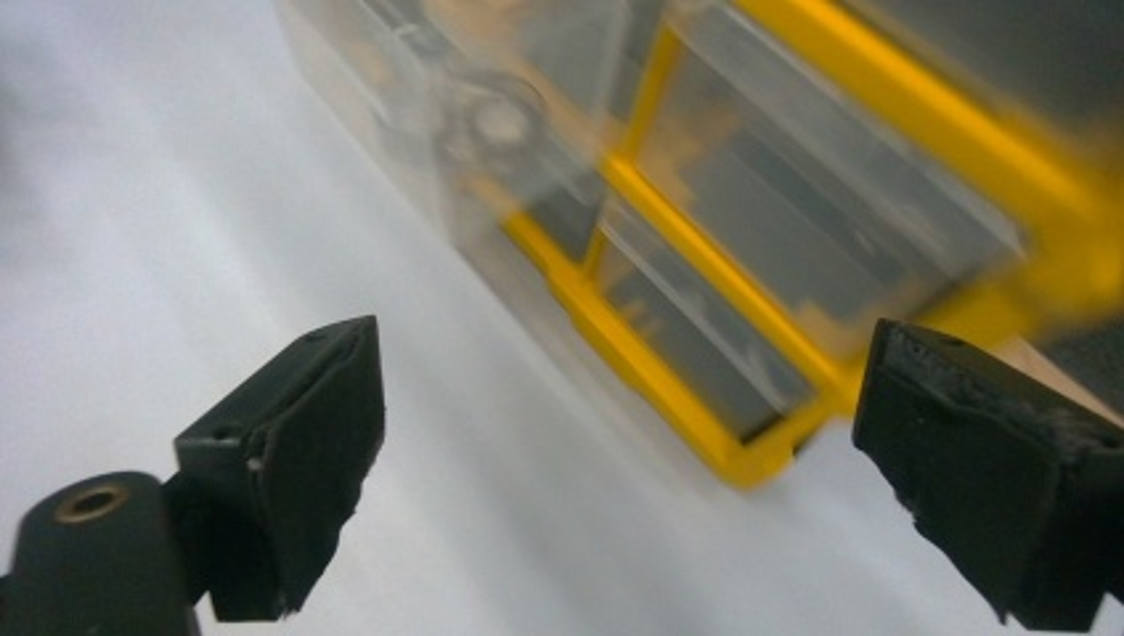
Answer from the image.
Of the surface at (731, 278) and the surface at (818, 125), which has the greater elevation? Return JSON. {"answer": "surface at (818, 125)"}
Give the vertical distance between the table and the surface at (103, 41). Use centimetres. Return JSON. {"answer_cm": 0.0}
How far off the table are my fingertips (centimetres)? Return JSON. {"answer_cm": 19.7}
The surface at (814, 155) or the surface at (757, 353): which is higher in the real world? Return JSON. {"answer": "surface at (814, 155)"}
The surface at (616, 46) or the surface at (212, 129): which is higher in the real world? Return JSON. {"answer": "surface at (616, 46)"}
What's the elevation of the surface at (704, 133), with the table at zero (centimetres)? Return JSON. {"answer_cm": 15.8}
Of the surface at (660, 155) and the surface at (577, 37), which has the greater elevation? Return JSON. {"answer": "surface at (577, 37)"}
